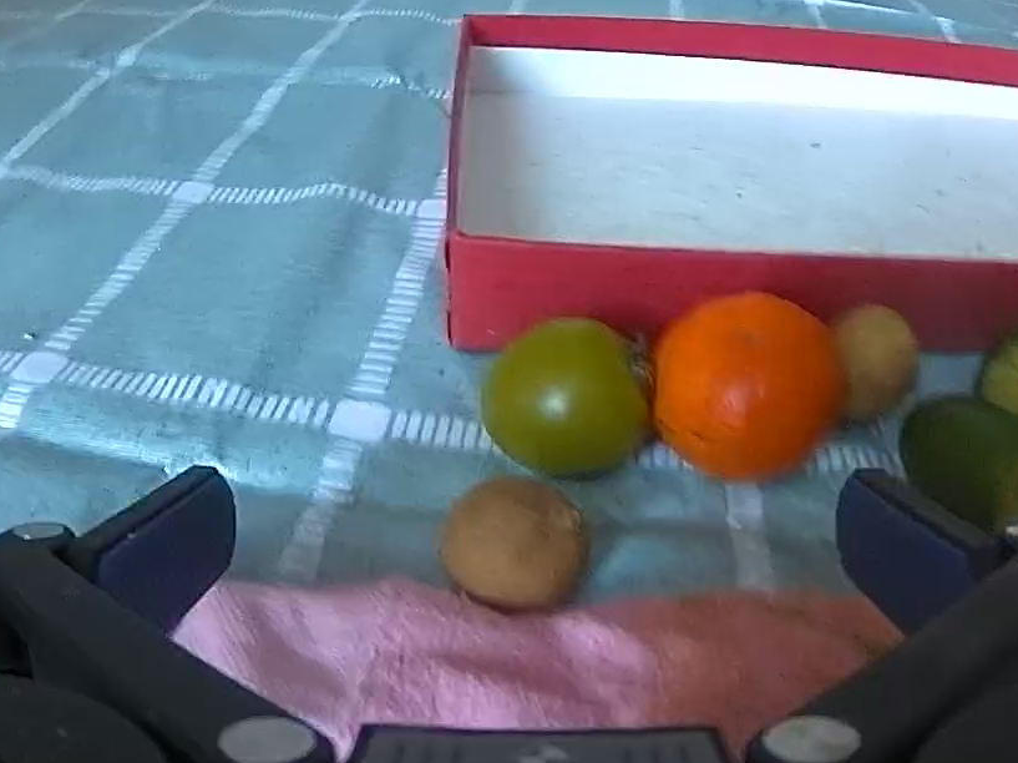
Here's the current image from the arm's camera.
In reality, the green tomato seen at (x=562, y=397) is 3.4cm wide.
